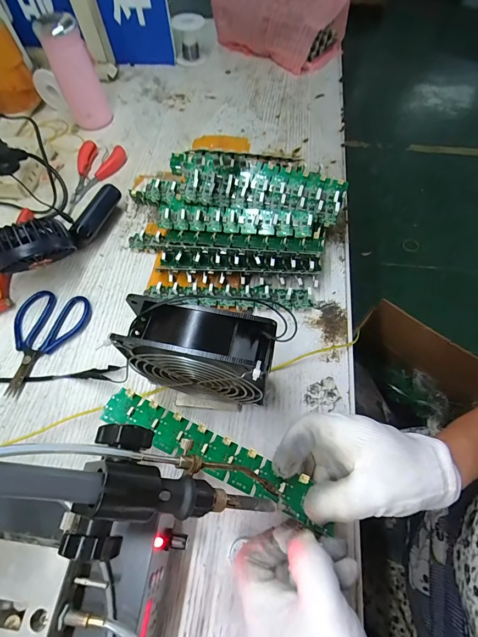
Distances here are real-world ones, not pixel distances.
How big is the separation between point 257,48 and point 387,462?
2.401 feet

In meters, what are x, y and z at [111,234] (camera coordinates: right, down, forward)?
(-0.175, -0.114, 0.453)

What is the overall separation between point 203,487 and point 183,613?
15.0 cm

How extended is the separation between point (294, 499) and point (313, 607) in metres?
0.07

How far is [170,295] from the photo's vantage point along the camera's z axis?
0.39 m

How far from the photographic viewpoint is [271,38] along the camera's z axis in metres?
0.59

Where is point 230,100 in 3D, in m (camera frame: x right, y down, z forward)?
(-0.015, -0.380, 0.576)

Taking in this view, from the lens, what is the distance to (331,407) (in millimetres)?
331

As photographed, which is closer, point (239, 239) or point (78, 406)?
point (78, 406)

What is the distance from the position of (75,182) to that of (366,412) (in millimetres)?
790

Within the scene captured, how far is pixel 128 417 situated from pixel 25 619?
12.4 cm

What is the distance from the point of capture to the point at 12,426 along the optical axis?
1.103 ft

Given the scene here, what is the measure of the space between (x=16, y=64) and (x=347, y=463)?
0.73 metres

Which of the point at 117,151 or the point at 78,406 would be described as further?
the point at 117,151

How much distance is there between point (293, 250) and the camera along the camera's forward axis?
38.3cm

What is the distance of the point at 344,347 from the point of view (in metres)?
0.36

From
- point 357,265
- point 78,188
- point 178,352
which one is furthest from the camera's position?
point 357,265

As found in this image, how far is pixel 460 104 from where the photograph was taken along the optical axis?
202.6cm

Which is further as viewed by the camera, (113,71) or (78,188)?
(113,71)

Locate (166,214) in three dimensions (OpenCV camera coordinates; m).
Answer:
(-0.089, -0.127, 0.406)

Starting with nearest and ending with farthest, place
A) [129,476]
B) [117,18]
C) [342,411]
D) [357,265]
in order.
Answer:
[129,476] → [342,411] → [117,18] → [357,265]

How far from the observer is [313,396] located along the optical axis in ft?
1.11

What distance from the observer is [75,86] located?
0.51m
